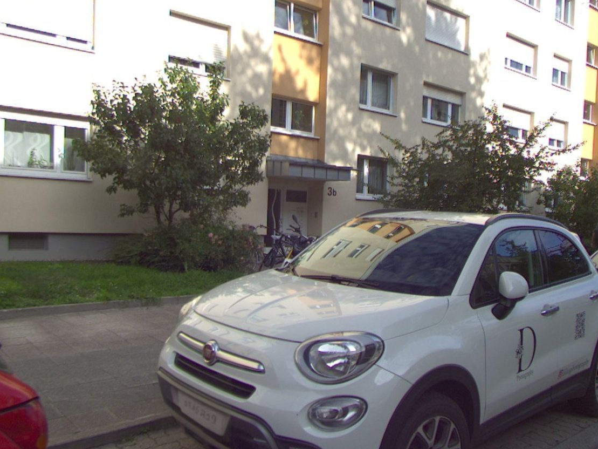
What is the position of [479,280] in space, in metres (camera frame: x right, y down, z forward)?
(1.06, 0.32, 3.15)

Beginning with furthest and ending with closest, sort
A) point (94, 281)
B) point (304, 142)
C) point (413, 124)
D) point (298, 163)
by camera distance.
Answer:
point (413, 124), point (304, 142), point (298, 163), point (94, 281)

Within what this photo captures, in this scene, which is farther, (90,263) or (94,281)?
(90,263)

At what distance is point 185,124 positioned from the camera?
32.8 ft

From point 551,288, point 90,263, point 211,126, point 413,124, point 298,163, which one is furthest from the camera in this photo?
point 413,124

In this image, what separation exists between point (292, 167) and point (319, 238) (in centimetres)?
992

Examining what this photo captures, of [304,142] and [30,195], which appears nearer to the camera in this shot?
[30,195]

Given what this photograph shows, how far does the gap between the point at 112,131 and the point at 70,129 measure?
2.90 meters

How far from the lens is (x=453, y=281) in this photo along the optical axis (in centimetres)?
315

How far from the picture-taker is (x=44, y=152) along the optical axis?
11.8 metres

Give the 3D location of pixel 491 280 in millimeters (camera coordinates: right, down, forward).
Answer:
(1138, 323, 3195)

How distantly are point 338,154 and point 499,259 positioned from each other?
1338 cm

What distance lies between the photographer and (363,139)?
55.8ft

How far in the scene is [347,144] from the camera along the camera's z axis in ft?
54.4

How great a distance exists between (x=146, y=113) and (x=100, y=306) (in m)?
4.90

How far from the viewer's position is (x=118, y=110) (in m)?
9.59

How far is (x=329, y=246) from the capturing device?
13.6 ft

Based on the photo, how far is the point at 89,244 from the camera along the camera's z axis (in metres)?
12.0

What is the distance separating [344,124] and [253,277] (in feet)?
44.4

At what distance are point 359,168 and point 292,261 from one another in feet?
37.9

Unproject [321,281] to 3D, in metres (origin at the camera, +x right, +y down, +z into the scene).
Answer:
(0.13, 0.33, 3.20)

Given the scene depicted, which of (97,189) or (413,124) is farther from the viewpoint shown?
(413,124)

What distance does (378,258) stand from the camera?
489cm
